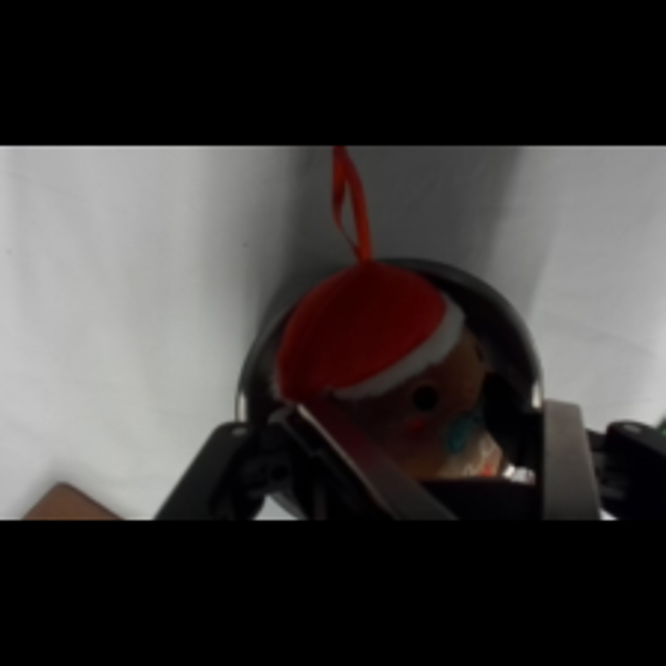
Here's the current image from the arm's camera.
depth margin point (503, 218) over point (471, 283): 0.04 m
